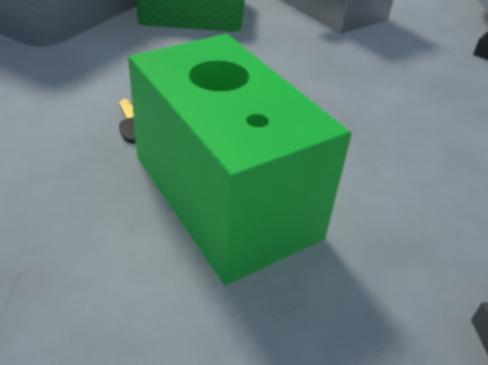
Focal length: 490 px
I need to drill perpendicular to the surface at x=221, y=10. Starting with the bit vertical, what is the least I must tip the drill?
About 90 degrees

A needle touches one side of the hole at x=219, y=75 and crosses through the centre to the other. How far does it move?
About 2.5 centimetres

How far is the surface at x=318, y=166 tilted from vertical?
About 0 degrees

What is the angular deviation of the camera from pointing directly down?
About 47 degrees

